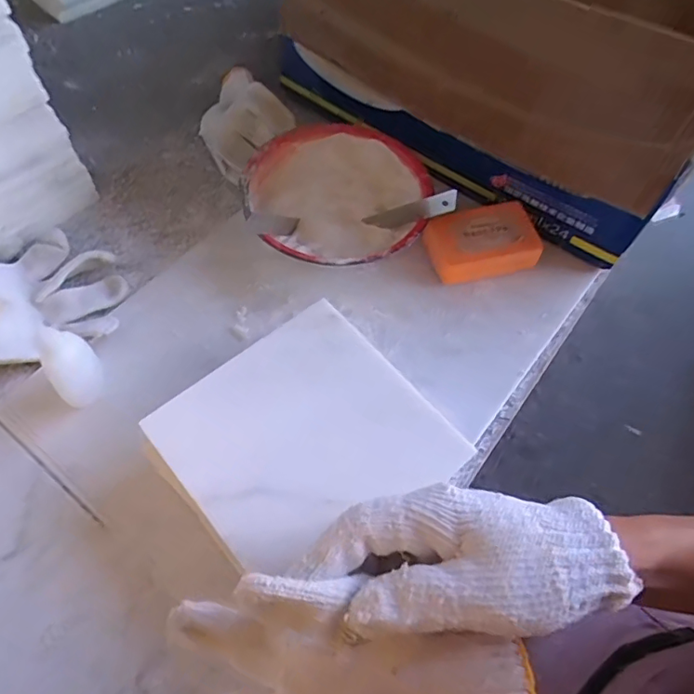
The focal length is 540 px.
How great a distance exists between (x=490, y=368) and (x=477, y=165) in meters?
0.191

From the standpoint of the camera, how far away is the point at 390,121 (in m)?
0.525

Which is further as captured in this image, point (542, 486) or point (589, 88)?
point (542, 486)

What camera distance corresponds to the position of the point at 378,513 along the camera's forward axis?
24.7 cm

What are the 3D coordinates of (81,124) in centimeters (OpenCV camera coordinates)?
(-29.0, -24.3, 58.8)

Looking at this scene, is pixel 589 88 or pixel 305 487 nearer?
pixel 305 487

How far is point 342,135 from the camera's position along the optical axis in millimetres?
513

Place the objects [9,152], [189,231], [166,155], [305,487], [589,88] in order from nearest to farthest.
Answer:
[305,487] < [589,88] < [9,152] < [189,231] < [166,155]

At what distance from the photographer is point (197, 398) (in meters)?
0.354

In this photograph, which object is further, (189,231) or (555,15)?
(189,231)

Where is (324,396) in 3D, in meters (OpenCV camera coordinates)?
(-0.015, 0.033, 0.359)

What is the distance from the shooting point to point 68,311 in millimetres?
457

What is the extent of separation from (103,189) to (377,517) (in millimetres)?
459

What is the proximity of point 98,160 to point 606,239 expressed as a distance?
1.658 feet

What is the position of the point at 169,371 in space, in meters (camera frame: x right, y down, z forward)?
(-0.143, 0.020, 0.434)

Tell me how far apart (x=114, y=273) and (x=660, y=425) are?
4.063ft

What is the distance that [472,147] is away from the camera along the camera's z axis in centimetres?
48.5

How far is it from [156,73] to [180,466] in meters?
0.522

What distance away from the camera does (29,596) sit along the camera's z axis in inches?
13.88

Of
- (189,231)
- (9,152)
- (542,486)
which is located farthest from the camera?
(542,486)

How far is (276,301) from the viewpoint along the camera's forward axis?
468 mm

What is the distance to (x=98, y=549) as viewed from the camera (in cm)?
36.8

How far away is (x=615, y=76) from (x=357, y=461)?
1.003 ft
